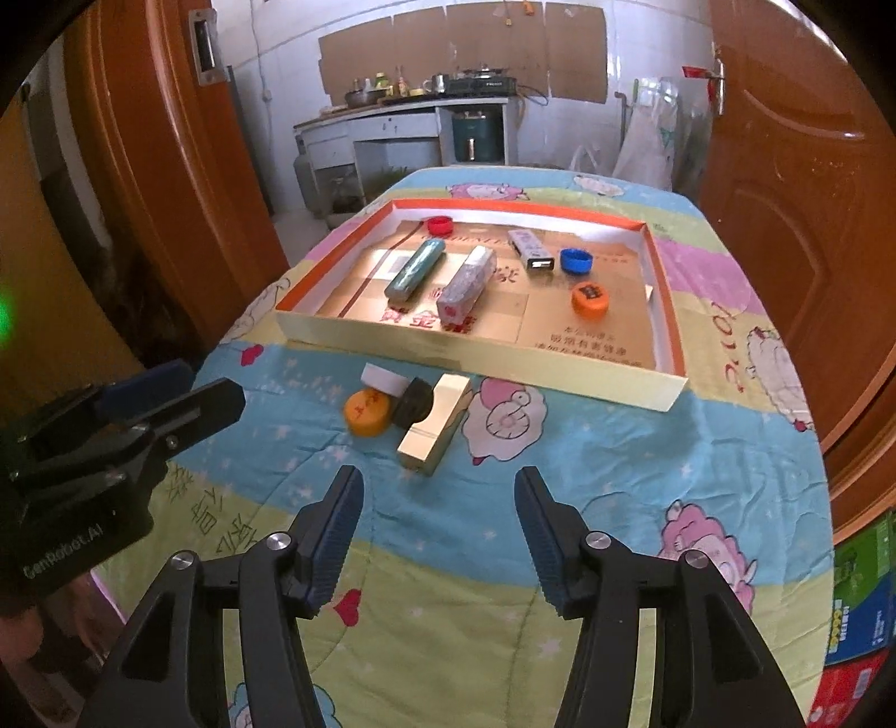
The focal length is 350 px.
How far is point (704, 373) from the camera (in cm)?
20.3
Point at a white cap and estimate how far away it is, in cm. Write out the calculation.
Location: (384, 378)
Opposite edges: (362, 372), (405, 389)
Size in pixels = sqrt((405 - 362)^2 + (389 - 372)^2) = 46 px
Physical size: about 2.9 cm
Distance = focal length * physical size / size in pixels = 350 * 2.9 / 46 = 22.1 cm
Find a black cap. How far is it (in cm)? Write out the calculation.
Location: (413, 402)
Opposite edges: (400, 428), (428, 383)
Size in pixels = sqrt((428 - 400)^2 + (428 - 383)^2) = 53 px
Physical size: about 3.1 cm
Distance = focal length * physical size / size in pixels = 350 * 3.1 / 53 = 20.5 cm
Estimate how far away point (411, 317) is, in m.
0.271
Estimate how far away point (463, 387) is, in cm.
20.1
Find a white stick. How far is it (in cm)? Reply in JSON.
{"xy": [530, 250], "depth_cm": 28.7}
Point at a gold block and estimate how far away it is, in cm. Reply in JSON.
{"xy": [437, 426], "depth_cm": 18.6}
